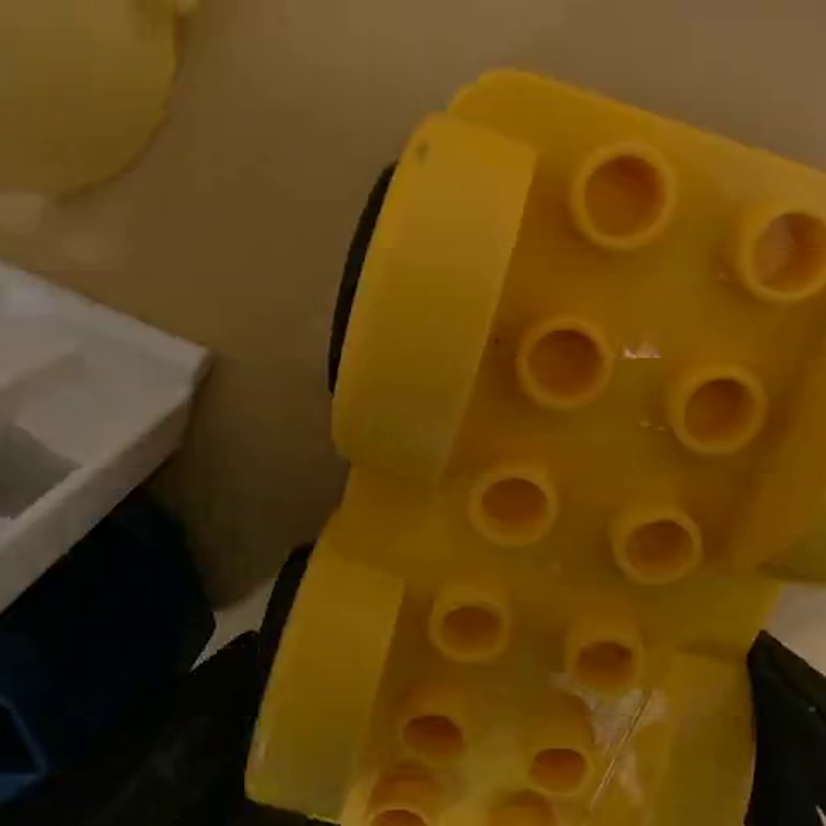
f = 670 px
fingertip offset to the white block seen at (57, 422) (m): left by 0.048; up by 0.040; back by 0.004
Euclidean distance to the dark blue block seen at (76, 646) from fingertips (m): 0.052
